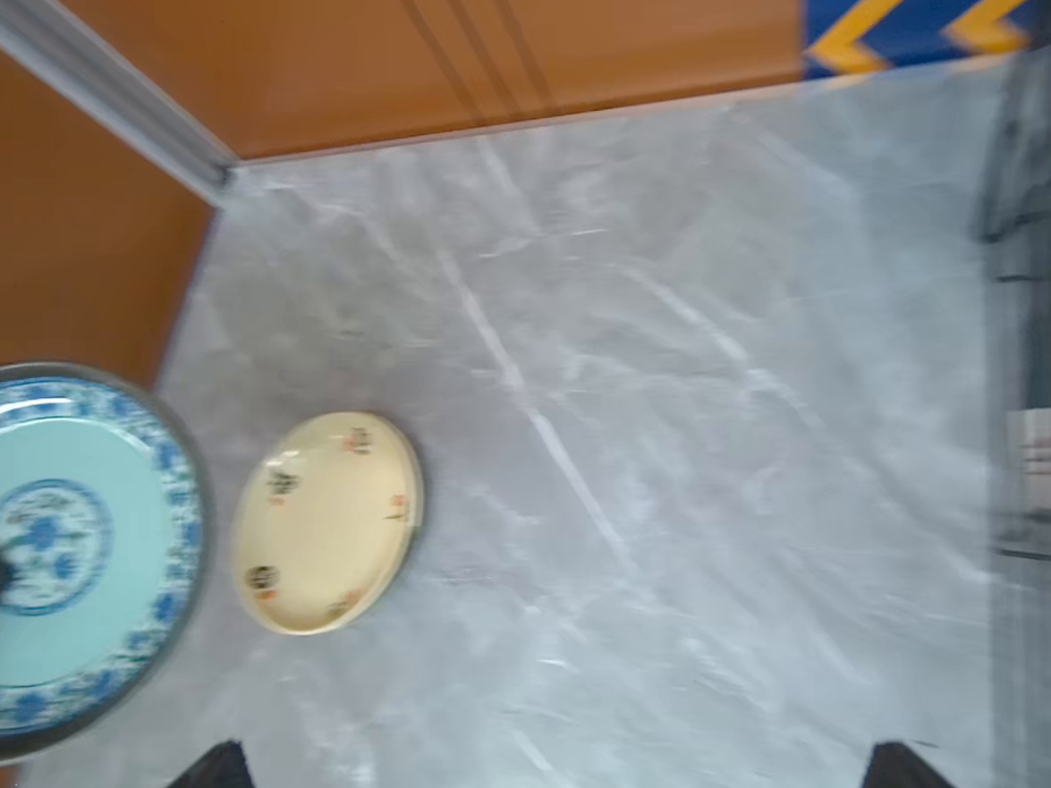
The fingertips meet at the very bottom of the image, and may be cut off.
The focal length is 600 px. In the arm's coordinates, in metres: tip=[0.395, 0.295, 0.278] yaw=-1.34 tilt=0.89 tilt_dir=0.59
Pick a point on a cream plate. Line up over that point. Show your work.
Cream plate: pixel (327, 525)
Where the gripper would land: (756, 695)
Offset right in the image ≈ -0.300 m
Offset up in the image ≈ 0.110 m
Image right, in the arm's axes = (cos(yaw), sin(yaw)) = (cos(-1.34), sin(-1.34)) = (0.229, -0.973)
Image up, in the arm's axes = (-sin(yaw), cos(yaw)) = (0.973, 0.229)
Move = offset right * image right + offset up * image up = -0.300 * (0.229, -0.973) + 0.110 * (0.973, 0.229) = (0.038, 0.317) m
Goal = tip + move = (0.395, 0.295) + (0.038, 0.317) = (0.433, 0.612) m
Distance to move = sqrt(0.038^2 + 0.317^2) = 0.319 m
Lined up to begin with (within 0.02 m)? 0.319 >= 0.02, so no
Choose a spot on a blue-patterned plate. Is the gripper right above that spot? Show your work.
Blue-patterned plate: pixel (36, 551)
Where the gripper would land: (756, 695)
Offset right in the image ≈ -0.279 m
Offset up in the image ≈ 0.062 m
Image right, in the arm's axes = (cos(yaw), sin(yaw)) = (cos(-1.34), sin(-1.34)) = (0.229, -0.973)
Image up, in the arm's axes = (-sin(yaw), cos(yaw)) = (0.973, 0.229)
Move = offset right * image right + offset up * image up = -0.279 * (0.229, -0.973) + 0.062 * (0.973, 0.229) = (-0.004, 0.286) m
Goal = tip + move = (0.395, 0.295) + (-0.004, 0.286) = (0.391, 0.581) m
Distance to move = sqrt((-0.004)^2 + 0.286^2) = 0.286 m
Lined up (within 0.02 m)? 0.286 >= 0.02, so no
